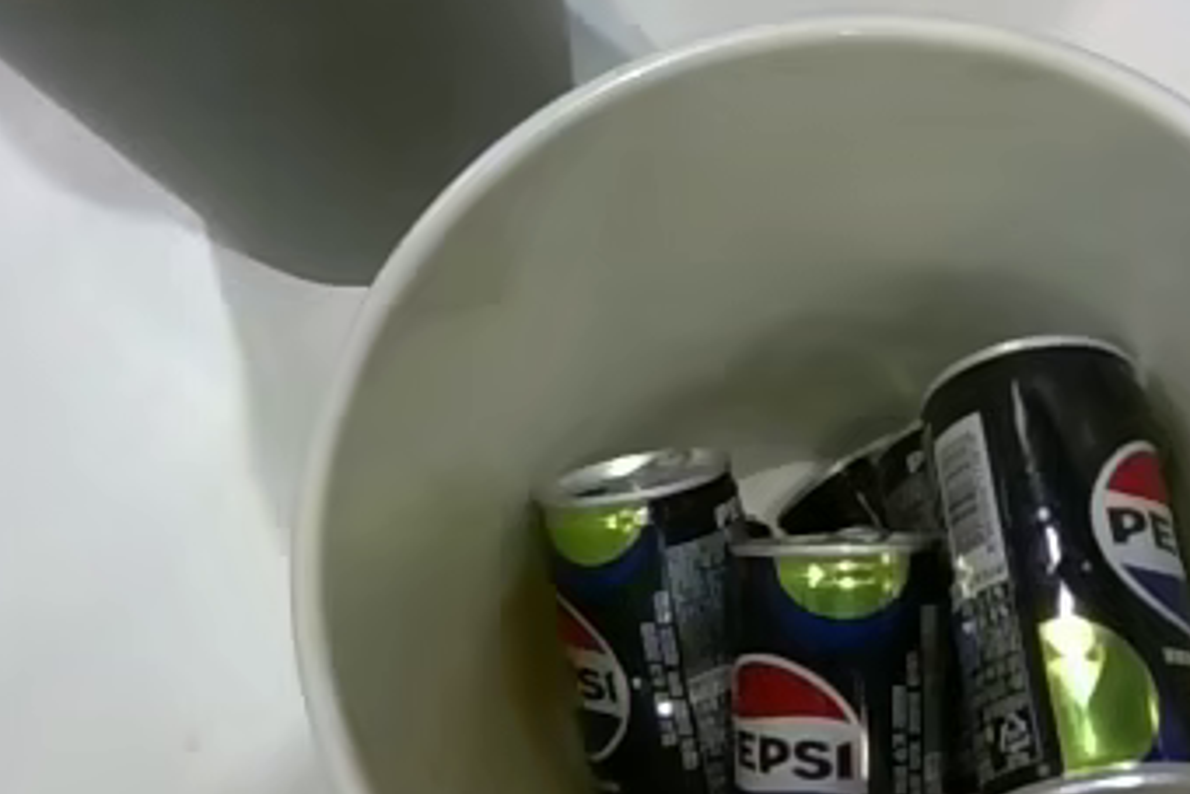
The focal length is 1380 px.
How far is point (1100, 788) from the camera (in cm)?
27.4
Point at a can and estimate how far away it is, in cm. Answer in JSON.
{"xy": [1076, 589], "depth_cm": 28.9}
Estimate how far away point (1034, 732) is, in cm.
28.5
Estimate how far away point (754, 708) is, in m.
0.327
